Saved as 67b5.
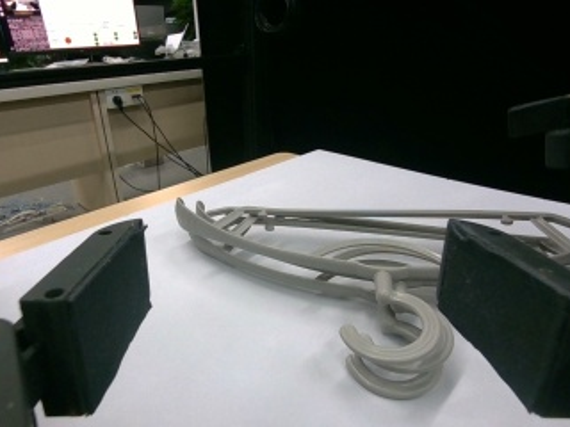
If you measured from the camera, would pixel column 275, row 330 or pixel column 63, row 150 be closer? Pixel column 275, row 330
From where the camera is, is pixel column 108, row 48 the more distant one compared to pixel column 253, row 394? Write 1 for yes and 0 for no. 1
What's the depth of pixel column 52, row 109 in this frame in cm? 142.4 cm
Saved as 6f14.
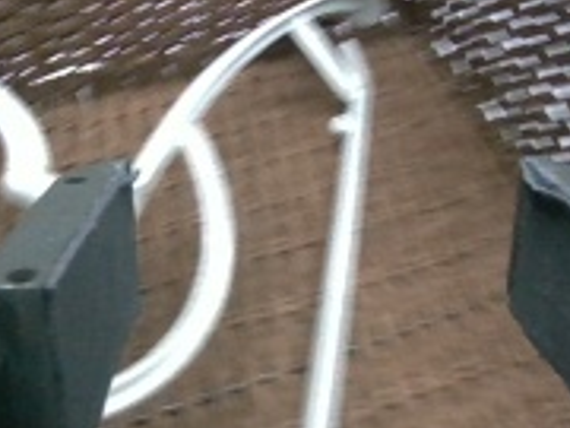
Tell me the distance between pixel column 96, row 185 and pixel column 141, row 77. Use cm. 27.9 cm
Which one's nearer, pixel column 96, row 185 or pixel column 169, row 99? Pixel column 96, row 185
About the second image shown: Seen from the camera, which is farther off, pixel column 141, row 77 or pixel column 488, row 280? Pixel column 141, row 77
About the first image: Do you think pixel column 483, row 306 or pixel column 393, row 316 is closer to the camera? Pixel column 483, row 306
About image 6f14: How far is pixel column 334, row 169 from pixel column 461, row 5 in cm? 10.4 cm
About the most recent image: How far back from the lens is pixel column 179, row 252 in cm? 30.0 cm
